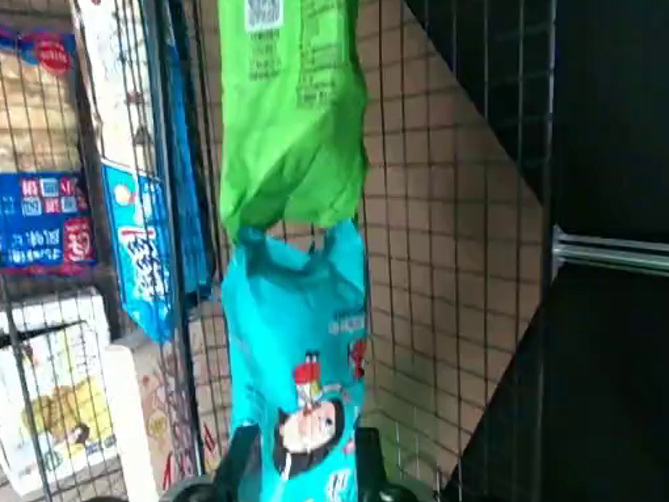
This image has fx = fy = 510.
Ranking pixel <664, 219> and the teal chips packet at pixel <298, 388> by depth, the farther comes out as pixel <664, 219>.
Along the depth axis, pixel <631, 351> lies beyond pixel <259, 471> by 23.7 in.
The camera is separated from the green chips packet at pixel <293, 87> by 6.4 in.
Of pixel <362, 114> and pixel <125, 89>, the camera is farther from pixel <125, 89>.
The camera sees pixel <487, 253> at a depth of 32.1 in.
